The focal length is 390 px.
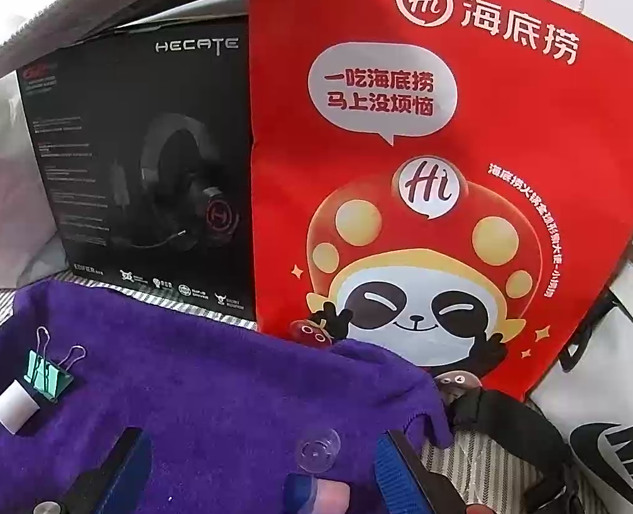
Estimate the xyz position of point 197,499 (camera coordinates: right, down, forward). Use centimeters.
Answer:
(-6.9, 14.3, 18.9)

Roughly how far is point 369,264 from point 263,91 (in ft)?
0.384

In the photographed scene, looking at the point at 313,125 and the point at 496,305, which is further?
the point at 496,305

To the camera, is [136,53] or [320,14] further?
[136,53]

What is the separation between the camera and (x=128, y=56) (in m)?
0.207

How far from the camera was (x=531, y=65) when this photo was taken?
152 millimetres

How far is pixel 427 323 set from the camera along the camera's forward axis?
24.3 cm

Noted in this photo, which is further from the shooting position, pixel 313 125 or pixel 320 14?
pixel 313 125

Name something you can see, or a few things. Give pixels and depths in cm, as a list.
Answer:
- pink-and-blue cap (317, 496): 17.3 cm

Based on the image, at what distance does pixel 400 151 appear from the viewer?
19.6cm

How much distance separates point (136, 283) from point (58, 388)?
0.415ft

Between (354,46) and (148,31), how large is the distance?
127 mm

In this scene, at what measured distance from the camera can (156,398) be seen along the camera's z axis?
24.3cm

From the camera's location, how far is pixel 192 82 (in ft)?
0.698

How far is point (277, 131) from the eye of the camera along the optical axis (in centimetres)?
20.7

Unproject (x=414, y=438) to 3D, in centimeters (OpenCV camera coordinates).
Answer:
(6.3, 10.7, 21.1)

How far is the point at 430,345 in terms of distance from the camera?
9.90 inches

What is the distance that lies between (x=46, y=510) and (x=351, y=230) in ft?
0.661
